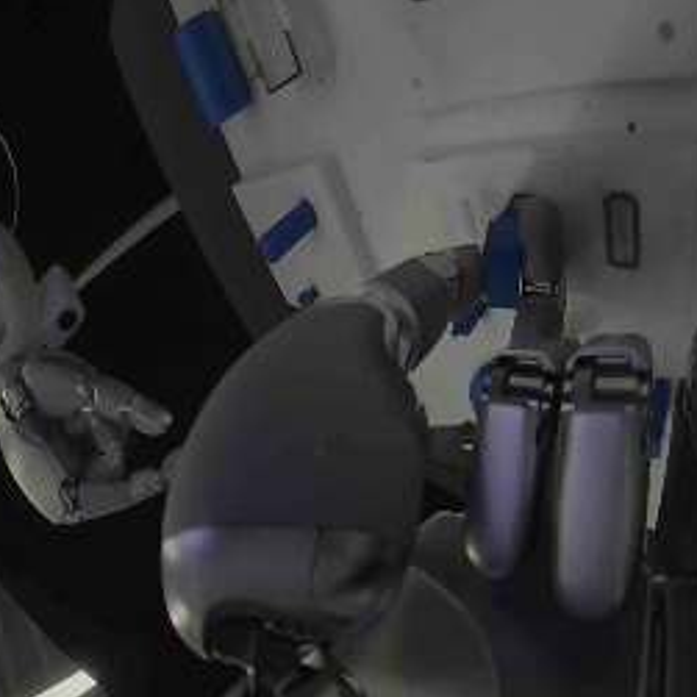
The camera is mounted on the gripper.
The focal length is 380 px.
The z-distance from the camera to pixel (490, 68) is 103 mm.
Measured from the camera, pixel (490, 101) is 119 mm away.
The distance between the lens and pixel (665, 354) is 116 mm.
Between pixel (551, 131) and pixel (684, 68), the lens is nearest to pixel (684, 68).
Pixel (287, 87) has a depth from the camera of 207 mm.
The camera is separated from pixel (487, 118) by 124 mm.
